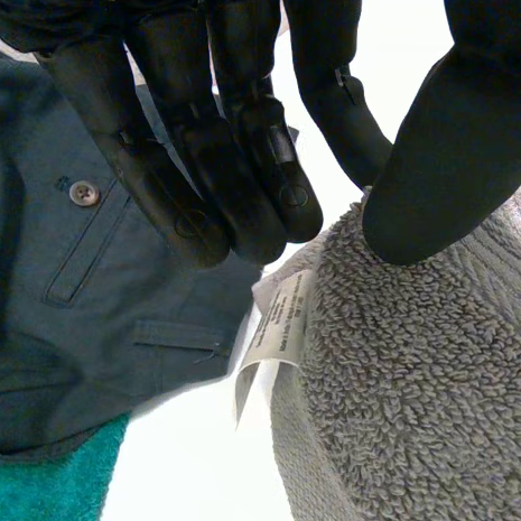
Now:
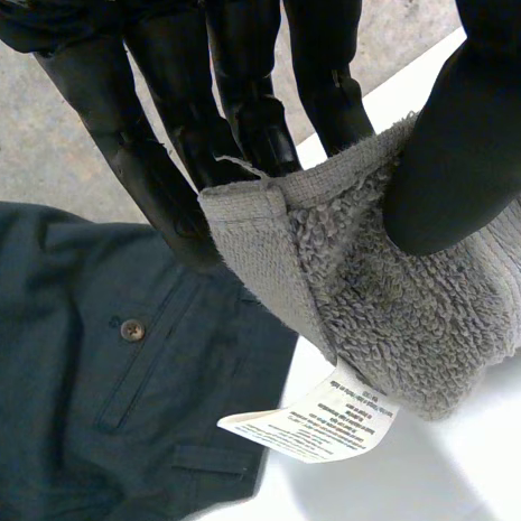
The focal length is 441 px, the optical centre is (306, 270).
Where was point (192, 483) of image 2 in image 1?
[156, 360]
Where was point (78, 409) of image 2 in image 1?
[22, 279]
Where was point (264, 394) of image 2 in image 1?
[242, 271]
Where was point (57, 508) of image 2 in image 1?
[1, 385]
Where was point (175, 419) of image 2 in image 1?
[137, 294]
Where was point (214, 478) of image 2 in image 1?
[181, 355]
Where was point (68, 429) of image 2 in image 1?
[11, 301]
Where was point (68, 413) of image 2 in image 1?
[10, 284]
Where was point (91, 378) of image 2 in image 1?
[36, 245]
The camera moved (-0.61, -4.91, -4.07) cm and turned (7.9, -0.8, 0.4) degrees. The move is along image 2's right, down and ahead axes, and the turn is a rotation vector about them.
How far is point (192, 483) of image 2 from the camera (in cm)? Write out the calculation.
In image 1: (156, 360)
Lens distortion: small
Corrected for the turn = (156, 360) rotated by (-7.9, 0.8, -0.4) degrees = (158, 426)
Parallax in y = 426 - 483 = -57 px
Pixels from centre = 426 - 270 = 156 px
Depth = (focal length * move down - pixels from centre * move ahead) / parallax = (441 * (-4.91) - 156 * (-4.07)) / (-57) = (-2165.31 - (-634.92)) / (-57) = -1530.39 / (-57) = 26.8 cm
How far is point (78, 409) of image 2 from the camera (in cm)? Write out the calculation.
In image 1: (22, 279)
Lens distortion: small
Corrected for the turn = (22, 279) rotated by (-7.9, 0.8, -0.4) degrees = (27, 342)
Parallax in y = 342 - 409 = -67 px
Pixels from centre = 342 - 270 = 72 px
Depth = (focal length * move down - pixels from centre * move ahead) / parallax = (441 * (-4.91) - 72 * (-4.07)) / (-67) = (-2165.31 - (-293.04)) / (-67) = -1872.27 / (-67) = 27.9 cm
